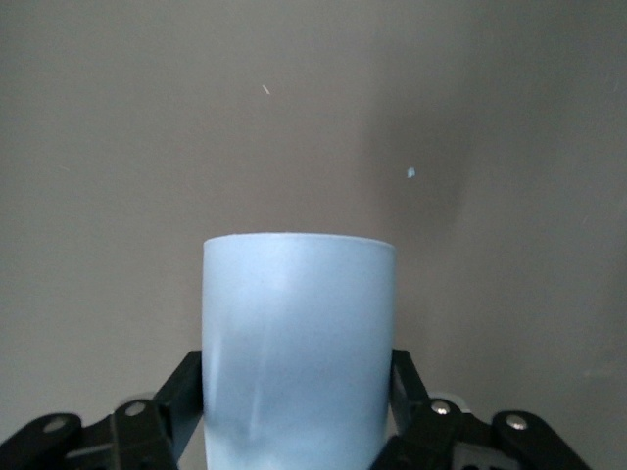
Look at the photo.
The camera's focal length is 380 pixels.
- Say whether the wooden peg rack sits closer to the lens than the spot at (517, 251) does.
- I'd need a view that shows the wooden peg rack, and this one doesn't.
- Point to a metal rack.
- I don't see a metal rack.
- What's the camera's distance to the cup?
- approximately 11.1 cm
